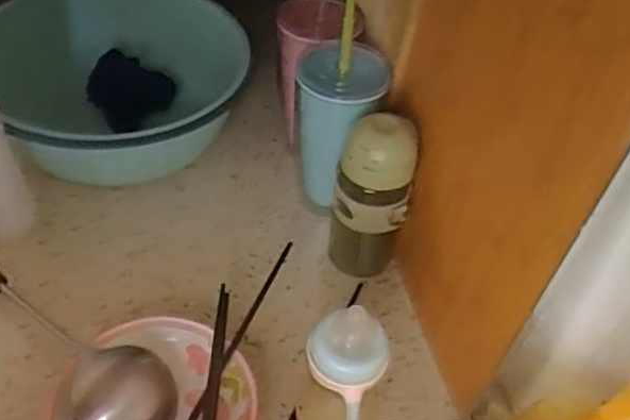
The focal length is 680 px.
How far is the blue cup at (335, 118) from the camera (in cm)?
76.0
